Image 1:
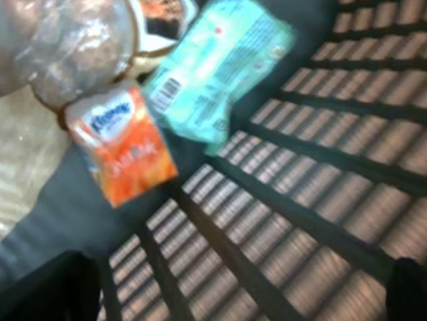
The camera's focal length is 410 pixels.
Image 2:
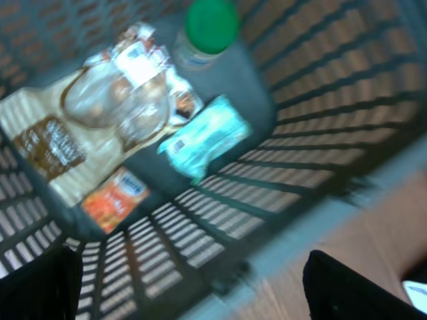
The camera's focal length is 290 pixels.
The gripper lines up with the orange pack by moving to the left.
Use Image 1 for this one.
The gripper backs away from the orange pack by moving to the right.
